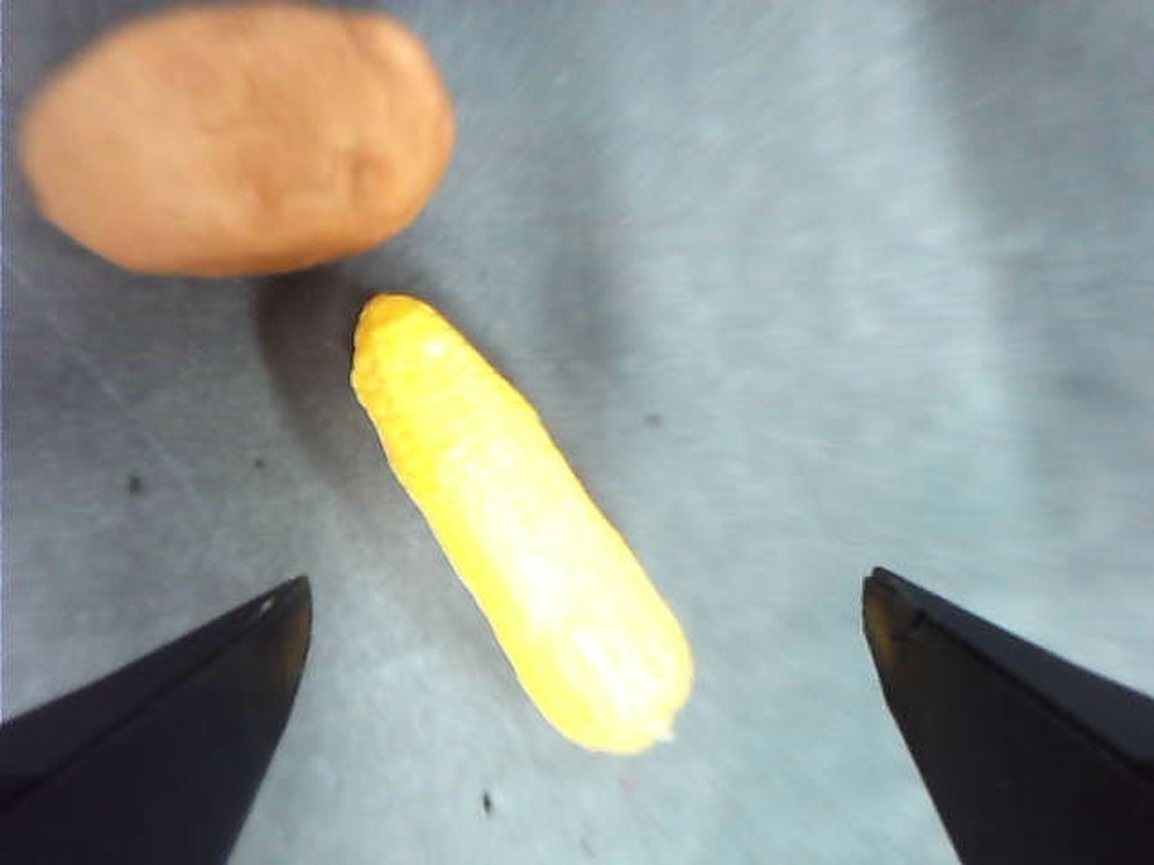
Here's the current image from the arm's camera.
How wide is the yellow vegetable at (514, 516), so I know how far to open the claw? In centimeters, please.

3.9

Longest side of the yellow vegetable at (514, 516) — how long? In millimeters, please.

138

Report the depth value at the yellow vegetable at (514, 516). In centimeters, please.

20.2

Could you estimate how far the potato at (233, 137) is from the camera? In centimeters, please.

17.2

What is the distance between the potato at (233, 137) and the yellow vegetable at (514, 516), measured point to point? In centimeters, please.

10.4

